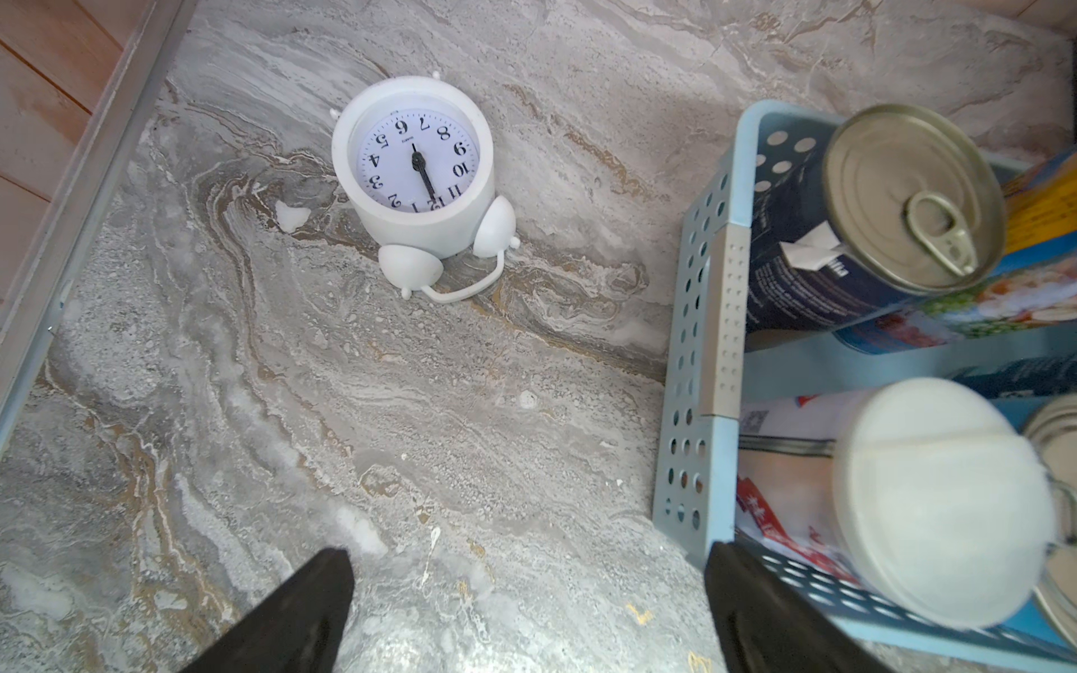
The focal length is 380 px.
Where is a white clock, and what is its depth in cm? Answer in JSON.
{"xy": [413, 141], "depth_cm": 21.8}
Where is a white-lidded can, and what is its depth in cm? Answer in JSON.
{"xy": [895, 484], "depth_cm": 10.8}
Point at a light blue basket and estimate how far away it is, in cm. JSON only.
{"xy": [813, 365], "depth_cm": 24.2}
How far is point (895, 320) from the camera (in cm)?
20.9
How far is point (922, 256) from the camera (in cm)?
13.9
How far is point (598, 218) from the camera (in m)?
0.251
